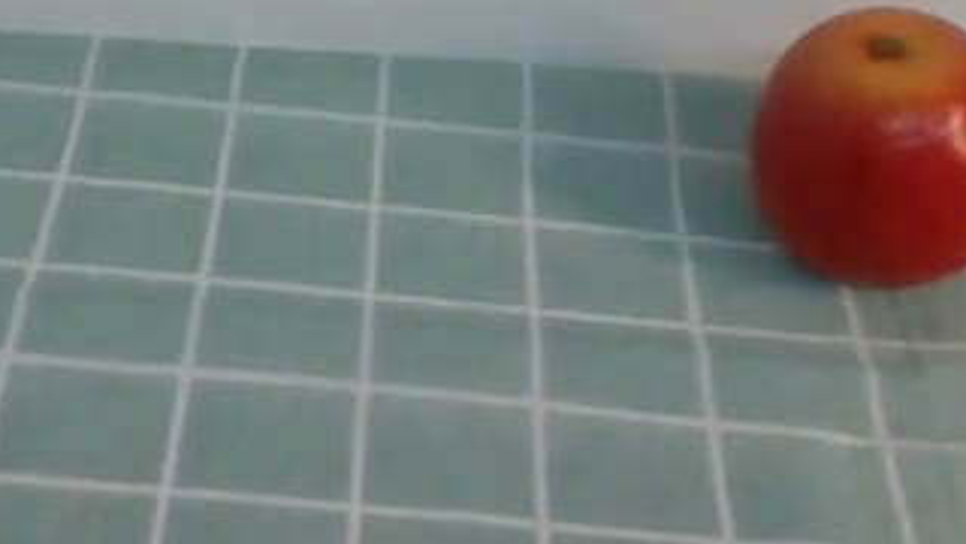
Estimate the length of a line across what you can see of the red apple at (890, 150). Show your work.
Real size ≈ 7.9 cm
Endpoints: (890, 10), (890, 288)
Size in pixels = 288 − 10 = 278 px
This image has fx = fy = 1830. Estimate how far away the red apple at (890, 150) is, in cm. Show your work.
Distance from the camera = focal length × real size ÷ size in pixels = 1830 × 7.9 ÷ 278 = 52.0 cm
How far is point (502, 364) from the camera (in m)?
0.50
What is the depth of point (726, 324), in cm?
51.8
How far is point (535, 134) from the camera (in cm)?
58.2
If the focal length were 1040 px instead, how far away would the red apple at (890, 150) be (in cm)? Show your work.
Distance from the camera = focal length × real size ÷ size in pixels = 1040 × 7.9 ÷ 278 = 29.6 cm
